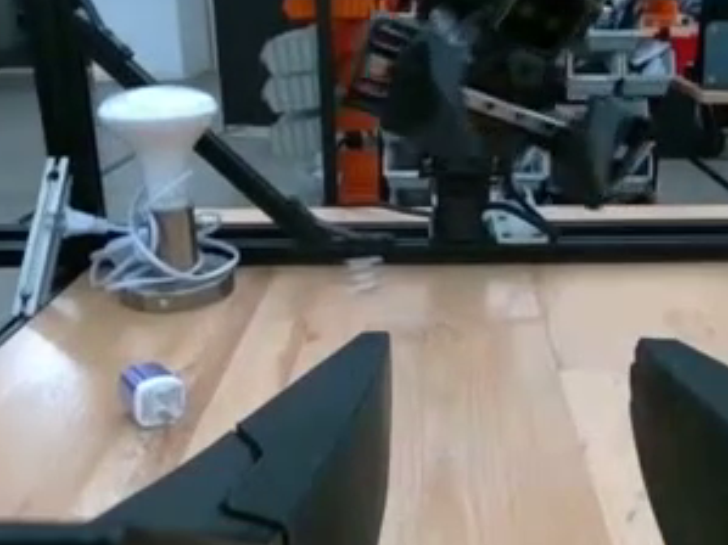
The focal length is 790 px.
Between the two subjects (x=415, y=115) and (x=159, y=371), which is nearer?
(x=415, y=115)

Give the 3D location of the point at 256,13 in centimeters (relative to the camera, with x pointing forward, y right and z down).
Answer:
(408.4, -54.9, -134.8)

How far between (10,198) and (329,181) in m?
1.439

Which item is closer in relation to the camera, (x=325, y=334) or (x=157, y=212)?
(x=325, y=334)

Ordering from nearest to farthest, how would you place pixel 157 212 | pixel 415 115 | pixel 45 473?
pixel 415 115 < pixel 45 473 < pixel 157 212

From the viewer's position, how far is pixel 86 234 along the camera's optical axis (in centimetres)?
73.2

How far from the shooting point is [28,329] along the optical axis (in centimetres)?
64.4

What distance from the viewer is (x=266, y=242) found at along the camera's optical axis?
75.2 cm

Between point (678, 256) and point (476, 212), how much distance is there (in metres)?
0.194

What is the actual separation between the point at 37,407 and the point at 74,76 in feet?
1.026

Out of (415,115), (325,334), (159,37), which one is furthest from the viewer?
(159,37)

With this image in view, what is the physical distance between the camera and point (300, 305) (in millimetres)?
665

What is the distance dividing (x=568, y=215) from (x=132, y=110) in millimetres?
436

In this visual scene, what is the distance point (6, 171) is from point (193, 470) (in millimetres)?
3961

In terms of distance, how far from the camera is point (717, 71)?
2086 mm

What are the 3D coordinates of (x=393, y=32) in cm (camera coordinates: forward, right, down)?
(41.8, 1.6, -12.9)

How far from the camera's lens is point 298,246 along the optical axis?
0.745 meters

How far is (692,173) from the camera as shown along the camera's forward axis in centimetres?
347.6

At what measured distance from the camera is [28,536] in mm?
37

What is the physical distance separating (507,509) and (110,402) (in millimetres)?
272

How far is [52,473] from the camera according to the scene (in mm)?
463

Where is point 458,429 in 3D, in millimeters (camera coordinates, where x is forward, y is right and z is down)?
(480, 58, 95)

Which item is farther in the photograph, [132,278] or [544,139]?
[132,278]
